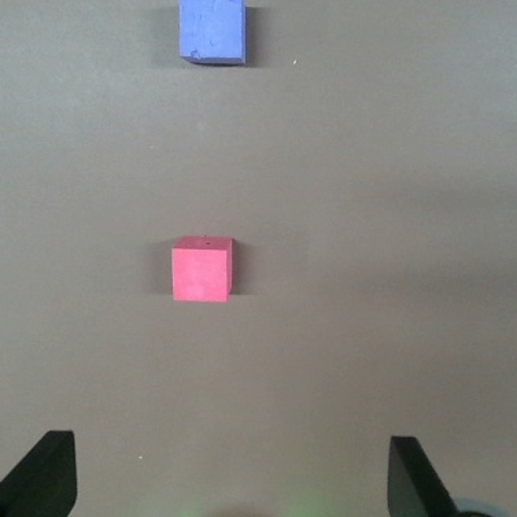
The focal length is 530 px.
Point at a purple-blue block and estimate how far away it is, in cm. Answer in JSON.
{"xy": [211, 15], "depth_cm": 50.8}
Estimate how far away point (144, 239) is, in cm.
62.9
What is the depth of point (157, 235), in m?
0.63
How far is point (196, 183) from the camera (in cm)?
61.0
